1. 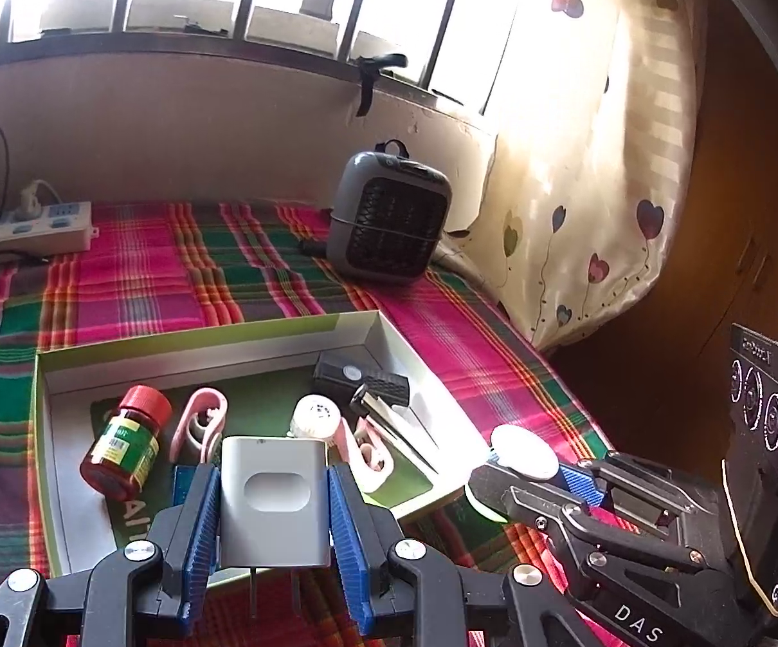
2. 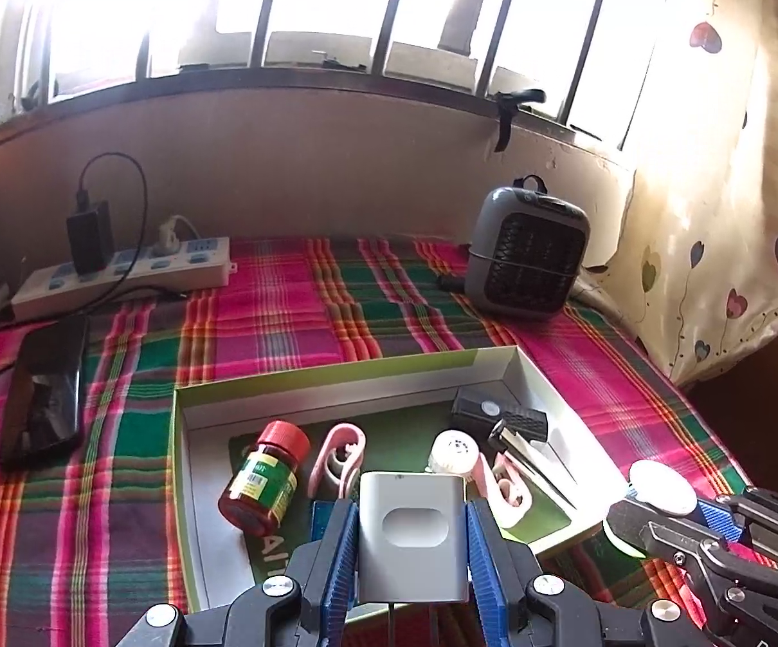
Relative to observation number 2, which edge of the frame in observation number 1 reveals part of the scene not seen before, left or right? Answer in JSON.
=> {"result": "right"}
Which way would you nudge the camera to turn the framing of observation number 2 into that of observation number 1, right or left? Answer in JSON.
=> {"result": "right"}
